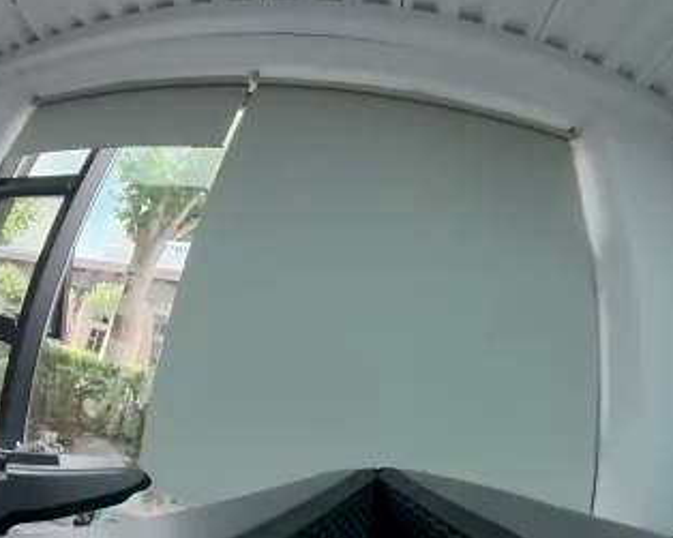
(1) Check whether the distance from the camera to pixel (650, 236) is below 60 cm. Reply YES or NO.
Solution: NO
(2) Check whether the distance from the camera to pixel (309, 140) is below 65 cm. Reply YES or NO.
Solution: NO
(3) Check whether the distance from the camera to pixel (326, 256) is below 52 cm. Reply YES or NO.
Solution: NO
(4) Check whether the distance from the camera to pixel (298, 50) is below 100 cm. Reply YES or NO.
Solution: NO
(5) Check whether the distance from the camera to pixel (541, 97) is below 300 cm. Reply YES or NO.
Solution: YES
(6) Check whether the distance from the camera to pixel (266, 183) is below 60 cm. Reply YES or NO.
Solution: NO
